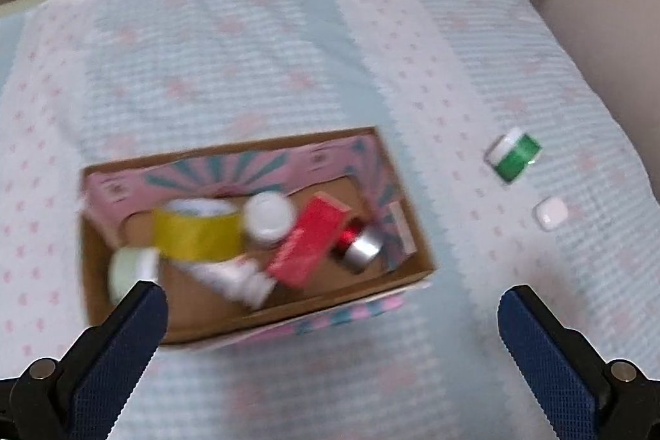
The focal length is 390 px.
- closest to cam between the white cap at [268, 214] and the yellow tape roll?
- The yellow tape roll.
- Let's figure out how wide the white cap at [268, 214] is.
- 0.057m.
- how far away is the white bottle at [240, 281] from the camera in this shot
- 0.359m.
